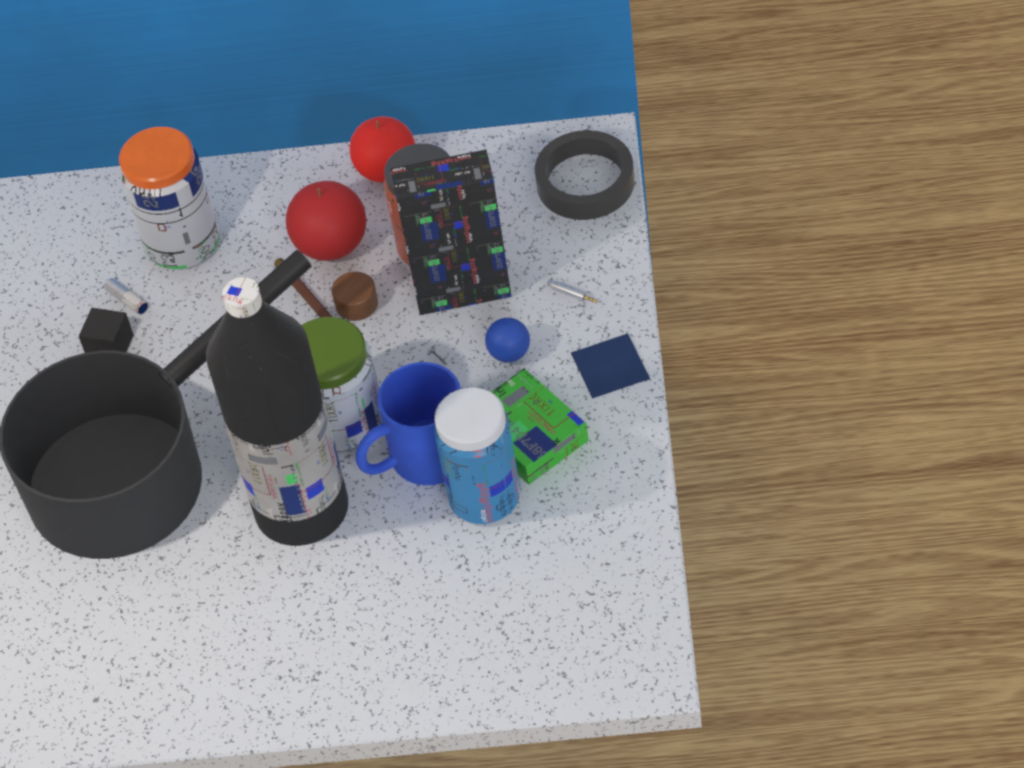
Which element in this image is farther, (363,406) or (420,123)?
(420,123)

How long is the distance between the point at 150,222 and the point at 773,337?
3.864 feet

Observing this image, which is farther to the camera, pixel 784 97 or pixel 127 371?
pixel 784 97

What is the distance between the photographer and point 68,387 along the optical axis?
2418mm

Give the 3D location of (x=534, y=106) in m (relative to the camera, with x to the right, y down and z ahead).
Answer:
(0.026, -0.325, 3.044)

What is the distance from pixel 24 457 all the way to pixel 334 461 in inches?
12.14

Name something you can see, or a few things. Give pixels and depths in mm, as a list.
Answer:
- box [452, 231]: 2420 mm
- plug [569, 291]: 2497 mm

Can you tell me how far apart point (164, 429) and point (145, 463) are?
41 mm

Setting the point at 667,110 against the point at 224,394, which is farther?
the point at 667,110

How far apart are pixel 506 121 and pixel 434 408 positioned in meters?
0.733

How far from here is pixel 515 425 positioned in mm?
2380

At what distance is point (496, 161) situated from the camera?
2.619 metres

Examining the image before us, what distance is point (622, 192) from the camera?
255.4cm

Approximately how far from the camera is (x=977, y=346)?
3.416 meters

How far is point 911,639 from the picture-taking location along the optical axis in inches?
124.26

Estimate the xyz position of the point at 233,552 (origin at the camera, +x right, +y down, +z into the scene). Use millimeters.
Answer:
(-253, 153, 2360)

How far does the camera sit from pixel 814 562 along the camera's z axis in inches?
127.43

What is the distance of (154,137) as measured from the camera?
2.500 m
